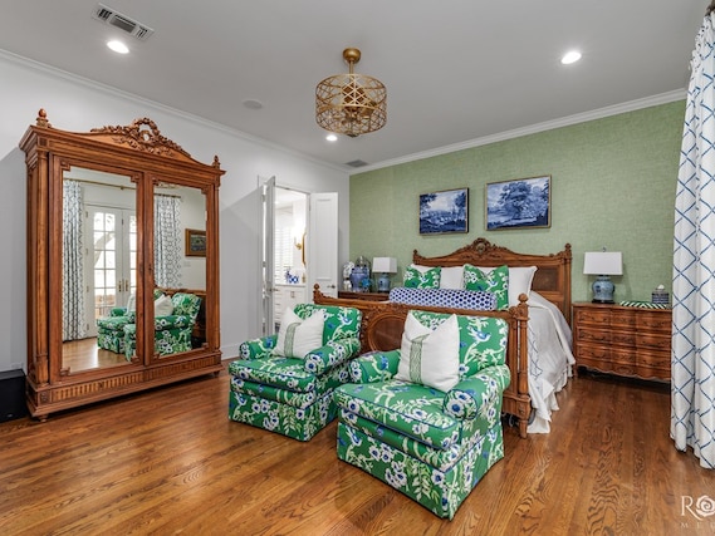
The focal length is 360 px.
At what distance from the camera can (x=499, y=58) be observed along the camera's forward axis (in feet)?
9.36

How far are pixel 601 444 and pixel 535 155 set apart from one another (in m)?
3.18

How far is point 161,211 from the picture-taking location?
11.3 ft

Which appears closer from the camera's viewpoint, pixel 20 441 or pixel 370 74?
pixel 20 441

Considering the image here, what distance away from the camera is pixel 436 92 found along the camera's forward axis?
3405mm

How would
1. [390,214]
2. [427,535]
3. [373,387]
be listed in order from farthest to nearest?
1. [390,214]
2. [373,387]
3. [427,535]

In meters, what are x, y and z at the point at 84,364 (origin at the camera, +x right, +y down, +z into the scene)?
(-2.22, 0.79, 2.98)

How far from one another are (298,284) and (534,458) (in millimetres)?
5045

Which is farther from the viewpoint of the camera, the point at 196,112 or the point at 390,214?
the point at 390,214

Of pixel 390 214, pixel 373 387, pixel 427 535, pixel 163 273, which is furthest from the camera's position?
pixel 390 214

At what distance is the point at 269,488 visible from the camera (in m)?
1.93

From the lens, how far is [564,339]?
364cm

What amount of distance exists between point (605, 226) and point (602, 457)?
255 cm

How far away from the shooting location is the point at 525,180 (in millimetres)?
4292

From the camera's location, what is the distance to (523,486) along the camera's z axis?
1.93 m

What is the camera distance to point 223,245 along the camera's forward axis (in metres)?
4.38

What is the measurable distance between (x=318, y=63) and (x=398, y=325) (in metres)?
2.22

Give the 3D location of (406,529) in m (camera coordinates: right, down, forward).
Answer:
(0.22, 1.18, 1.63)

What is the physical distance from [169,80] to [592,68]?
3.65m

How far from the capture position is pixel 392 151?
513cm

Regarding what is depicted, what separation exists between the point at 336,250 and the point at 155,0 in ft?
10.9

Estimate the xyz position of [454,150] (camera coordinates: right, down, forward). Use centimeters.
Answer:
(132, -161, 491)

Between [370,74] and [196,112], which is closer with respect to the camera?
[370,74]
